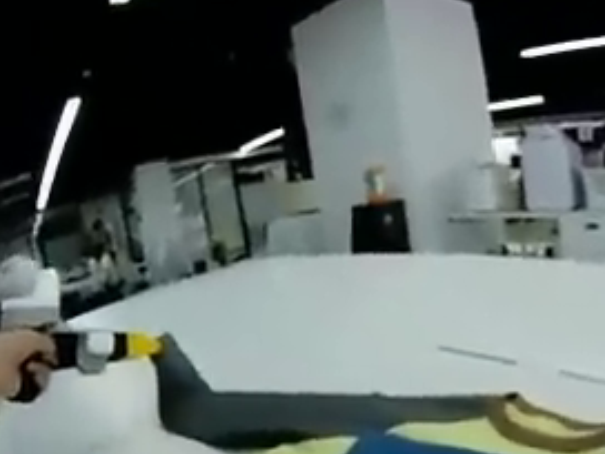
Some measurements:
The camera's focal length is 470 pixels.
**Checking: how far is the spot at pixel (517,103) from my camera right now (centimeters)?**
about 602.9 centimeters

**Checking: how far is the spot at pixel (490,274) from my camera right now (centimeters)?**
about 95.3 centimeters

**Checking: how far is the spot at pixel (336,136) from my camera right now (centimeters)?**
about 354.4 centimeters

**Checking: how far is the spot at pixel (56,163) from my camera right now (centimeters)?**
about 519.9 centimeters

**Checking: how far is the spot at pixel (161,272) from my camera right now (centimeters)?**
about 595.2 centimeters

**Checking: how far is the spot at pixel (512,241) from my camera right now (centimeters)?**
about 301.2 centimeters

